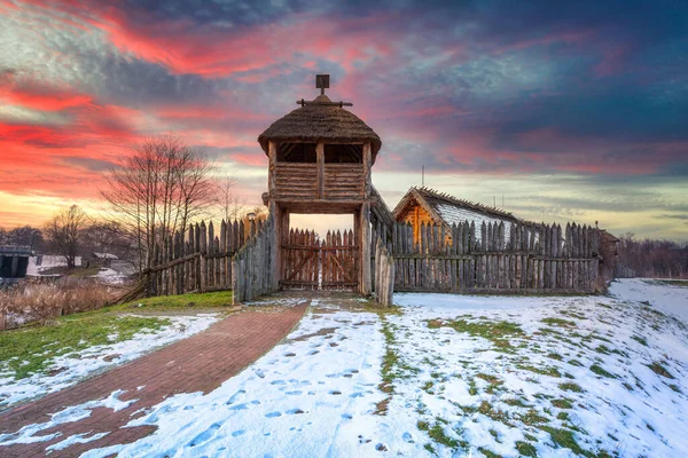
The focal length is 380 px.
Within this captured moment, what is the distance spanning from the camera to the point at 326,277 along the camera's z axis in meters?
15.6

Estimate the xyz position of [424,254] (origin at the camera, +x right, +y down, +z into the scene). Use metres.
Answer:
(3.04, 0.97, 14.27)

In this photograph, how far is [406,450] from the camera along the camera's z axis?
3285 mm

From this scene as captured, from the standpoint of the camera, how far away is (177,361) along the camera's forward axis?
18.5ft

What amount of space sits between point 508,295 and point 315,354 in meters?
10.6

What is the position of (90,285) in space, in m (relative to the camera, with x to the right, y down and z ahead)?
(-13.65, 3.05, 20.38)

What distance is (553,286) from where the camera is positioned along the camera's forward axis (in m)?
15.0

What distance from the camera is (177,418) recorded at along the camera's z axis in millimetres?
3711

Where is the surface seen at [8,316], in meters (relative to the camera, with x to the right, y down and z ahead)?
(-12.10, 3.16, 13.68)

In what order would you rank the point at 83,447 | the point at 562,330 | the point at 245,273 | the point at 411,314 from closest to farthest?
the point at 83,447 → the point at 562,330 → the point at 411,314 → the point at 245,273

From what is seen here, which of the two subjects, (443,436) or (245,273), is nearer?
(443,436)

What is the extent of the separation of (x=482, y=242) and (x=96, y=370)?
41.9 ft

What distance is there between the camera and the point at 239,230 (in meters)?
13.9

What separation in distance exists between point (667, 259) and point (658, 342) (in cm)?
7576

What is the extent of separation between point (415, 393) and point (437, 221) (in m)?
15.3

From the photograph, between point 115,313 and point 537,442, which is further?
point 115,313

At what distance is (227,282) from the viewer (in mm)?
13727

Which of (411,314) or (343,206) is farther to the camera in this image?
(343,206)

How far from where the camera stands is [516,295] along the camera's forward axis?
560 inches

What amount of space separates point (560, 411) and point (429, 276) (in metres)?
9.97

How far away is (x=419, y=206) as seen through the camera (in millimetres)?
22781

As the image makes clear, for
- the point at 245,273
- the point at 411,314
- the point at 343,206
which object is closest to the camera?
the point at 411,314

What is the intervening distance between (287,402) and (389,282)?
6946 mm
